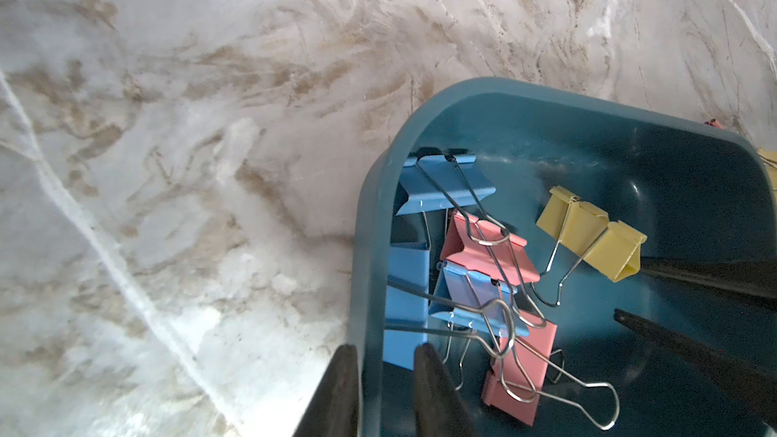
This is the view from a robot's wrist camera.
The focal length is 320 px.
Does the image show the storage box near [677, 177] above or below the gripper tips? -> The storage box near [677, 177] appears above the gripper tips in the image.
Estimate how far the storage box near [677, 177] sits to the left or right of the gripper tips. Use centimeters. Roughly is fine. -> 18 cm right.
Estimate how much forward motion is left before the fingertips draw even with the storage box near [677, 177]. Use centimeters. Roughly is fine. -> 12 cm along the approach axis.
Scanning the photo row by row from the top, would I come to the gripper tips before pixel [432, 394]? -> Yes.
